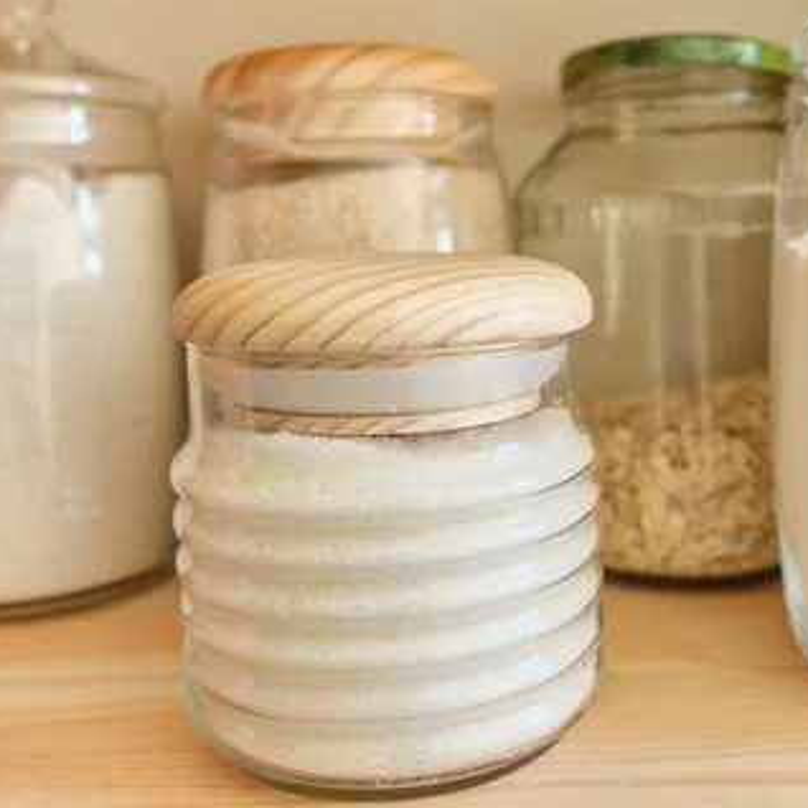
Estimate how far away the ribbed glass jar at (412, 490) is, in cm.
36.2
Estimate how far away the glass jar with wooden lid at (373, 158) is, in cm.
50.9
